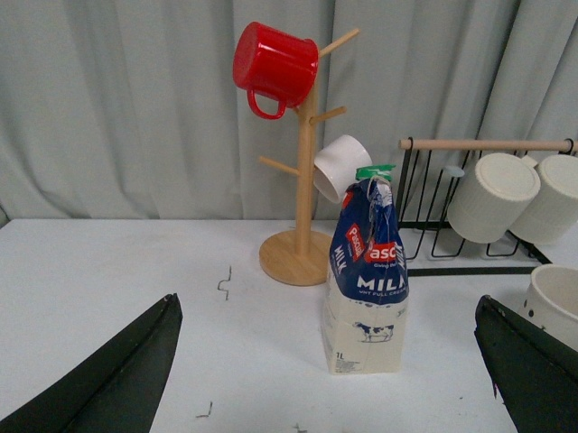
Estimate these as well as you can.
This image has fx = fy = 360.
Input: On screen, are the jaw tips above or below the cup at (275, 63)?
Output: In the shot, the jaw tips are below the cup at (275, 63).
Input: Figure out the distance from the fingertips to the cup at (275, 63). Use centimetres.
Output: I estimate 31.5 centimetres.
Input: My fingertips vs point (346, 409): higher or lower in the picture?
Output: In the picture, the fingertips appear higher than point (346, 409).
